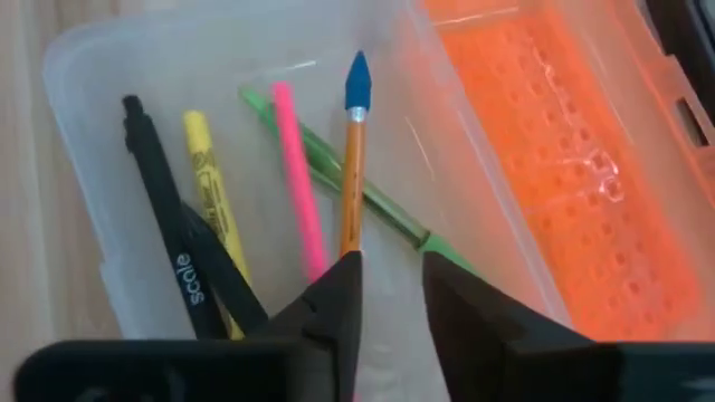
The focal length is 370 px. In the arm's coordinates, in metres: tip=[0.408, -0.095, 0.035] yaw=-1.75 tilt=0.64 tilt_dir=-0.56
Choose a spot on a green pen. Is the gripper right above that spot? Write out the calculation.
Green pen: at (387, 208)
Where the gripper would land: (352, 272)
Gap right in the image ≈ 0.011 m
Gap up in the image ≈ 0.026 m
Image right, in the arm's axes = (cos(yaw), sin(yaw)) = (cos(-1.75), sin(-1.75)) = (-0.178, -0.984)
Image up, in the arm's axes = (-sin(yaw), cos(yaw)) = (0.984, -0.178)
Move = gap right * image right + gap up * image up = 0.011 * (-0.178, -0.984) + 0.026 * (0.984, -0.178) = (0.024, -0.015) m
Goal = tip + move = (0.408, -0.095) + (0.024, -0.015) = (0.432, -0.110) m
Distance to move = sqrt(0.024^2 + (-0.015)^2) = 0.028 m
Lined up (within 0.02 m)? 0.028 >= 0.02, so no
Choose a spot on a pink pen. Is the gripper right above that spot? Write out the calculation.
Pink pen: at (298, 180)
Where the gripper would land: (352, 272)
Gap right in the image ≈ -0.026 m
Gap up in the image ≈ 0.036 m
Image right, in the arm's axes = (cos(yaw), sin(yaw)) = (cos(-1.75), sin(-1.75)) = (-0.178, -0.984)
Image up, in the arm's axes = (-sin(yaw), cos(yaw)) = (0.984, -0.178)
Move = gap right * image right + gap up * image up = -0.026 * (-0.178, -0.984) + 0.036 * (0.984, -0.178) = (0.040, 0.019) m
Goal = tip + move = (0.408, -0.095) + (0.040, 0.019) = (0.448, -0.076) m
Distance to move = sqrt(0.040^2 + 0.019^2) = 0.044 m
Lined up (within 0.02 m)? 0.044 >= 0.02, so no
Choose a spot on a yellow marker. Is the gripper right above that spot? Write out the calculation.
Yellow marker: at (213, 184)
Where the gripper would land: (352, 272)
Gap right in the image ≈ -0.057 m
Gap up in the image ≈ 0.031 m
Image right, in the arm's axes = (cos(yaw), sin(yaw)) = (cos(-1.75), sin(-1.75)) = (-0.178, -0.984)
Image up, in the arm's axes = (-sin(yaw), cos(yaw)) = (0.984, -0.178)
Move = gap right * image right + gap up * image up = -0.057 * (-0.178, -0.984) + 0.031 * (0.984, -0.178) = (0.041, 0.051) m
Goal = tip + move = (0.408, -0.095) + (0.041, 0.051) = (0.449, -0.044) m
Distance to move = sqrt(0.041^2 + 0.051^2) = 0.065 m
Lined up (within 0.02 m)? 0.065 >= 0.02, so no
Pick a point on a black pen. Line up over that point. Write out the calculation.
Black pen: at (162, 212)
Where the gripper would land: (352, 272)
Gap right in the image ≈ -0.075 m
Gap up in the image ≈ 0.020 m
Image right, in the arm's axes = (cos(yaw), sin(yaw)) = (cos(-1.75), sin(-1.75)) = (-0.178, -0.984)
Image up, in the arm's axes = (-sin(yaw), cos(yaw)) = (0.984, -0.178)
Move = gap right * image right + gap up * image up = -0.075 * (-0.178, -0.984) + 0.020 * (0.984, -0.178) = (0.033, 0.070) m
Goal = tip + move = (0.408, -0.095) + (0.033, 0.070) = (0.441, -0.025) m
Distance to move = sqrt(0.033^2 + 0.070^2) = 0.077 m
Lined up to begin with (within 0.02 m)? 0.077 >= 0.02, so no
